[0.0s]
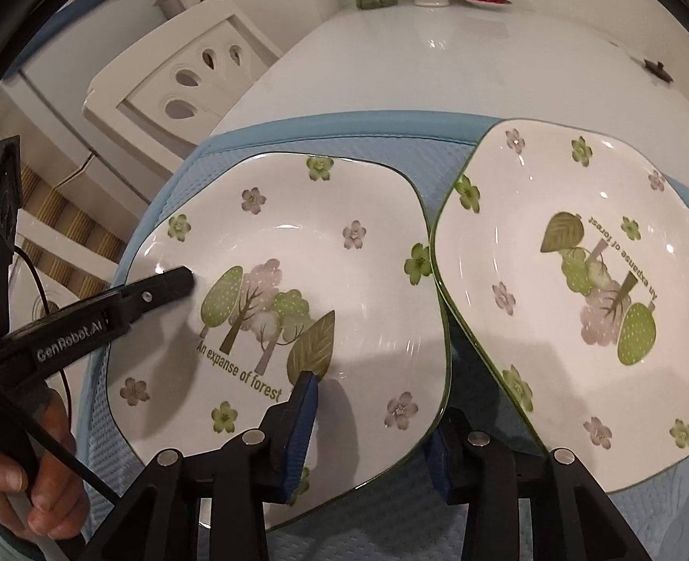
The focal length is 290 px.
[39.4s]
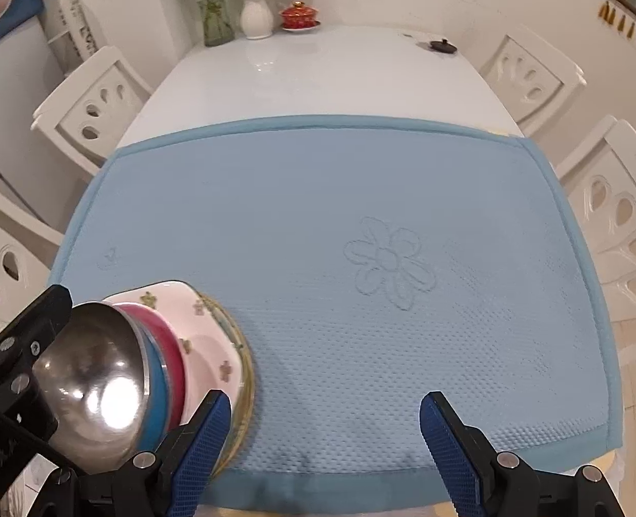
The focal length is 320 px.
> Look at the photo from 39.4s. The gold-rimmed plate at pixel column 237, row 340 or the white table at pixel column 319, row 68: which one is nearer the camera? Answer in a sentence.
Between the gold-rimmed plate at pixel column 237, row 340 and the white table at pixel column 319, row 68, the lens is nearest to the gold-rimmed plate.
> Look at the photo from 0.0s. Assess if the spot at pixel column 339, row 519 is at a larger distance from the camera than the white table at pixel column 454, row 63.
No.
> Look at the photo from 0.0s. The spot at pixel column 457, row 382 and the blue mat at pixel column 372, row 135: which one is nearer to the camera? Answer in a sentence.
Of the spot at pixel column 457, row 382 and the blue mat at pixel column 372, row 135, the shallower in depth is the spot at pixel column 457, row 382.
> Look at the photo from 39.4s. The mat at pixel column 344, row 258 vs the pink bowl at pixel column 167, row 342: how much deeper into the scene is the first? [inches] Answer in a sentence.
The mat at pixel column 344, row 258 is more remote from the camera than the pink bowl at pixel column 167, row 342 by 5.5 inches.
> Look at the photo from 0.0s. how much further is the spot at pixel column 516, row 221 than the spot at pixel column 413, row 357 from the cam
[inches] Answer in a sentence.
From the viewpoint, the spot at pixel column 516, row 221 is farther than the spot at pixel column 413, row 357 by approximately 1.1 inches.
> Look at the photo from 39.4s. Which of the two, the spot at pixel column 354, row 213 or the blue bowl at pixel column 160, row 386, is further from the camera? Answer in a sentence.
Out of the spot at pixel column 354, row 213 and the blue bowl at pixel column 160, row 386, the one further from the camera is the spot at pixel column 354, row 213.
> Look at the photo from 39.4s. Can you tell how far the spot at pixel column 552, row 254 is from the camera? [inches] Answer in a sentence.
Looking through the camera, the spot at pixel column 552, row 254 is about 12.8 inches away.
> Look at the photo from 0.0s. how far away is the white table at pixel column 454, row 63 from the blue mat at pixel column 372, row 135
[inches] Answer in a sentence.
The 3D distance between the blue mat at pixel column 372, row 135 and the white table at pixel column 454, row 63 comes to 6.9 inches.
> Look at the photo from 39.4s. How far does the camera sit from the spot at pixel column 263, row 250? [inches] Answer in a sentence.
The image puts the spot at pixel column 263, row 250 at a depth of 13.3 inches.
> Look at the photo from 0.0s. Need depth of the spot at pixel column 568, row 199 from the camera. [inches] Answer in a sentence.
The z-distance from the camera to the spot at pixel column 568, row 199 is 5.0 inches.
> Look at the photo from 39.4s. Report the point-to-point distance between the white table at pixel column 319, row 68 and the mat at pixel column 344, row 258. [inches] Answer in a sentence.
Measured point to point, the white table at pixel column 319, row 68 and the mat at pixel column 344, row 258 are 19.5 inches apart.
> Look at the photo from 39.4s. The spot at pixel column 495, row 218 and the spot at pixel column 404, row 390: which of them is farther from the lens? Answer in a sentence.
Between the spot at pixel column 495, row 218 and the spot at pixel column 404, row 390, the object deeper in the scene is the spot at pixel column 495, row 218.
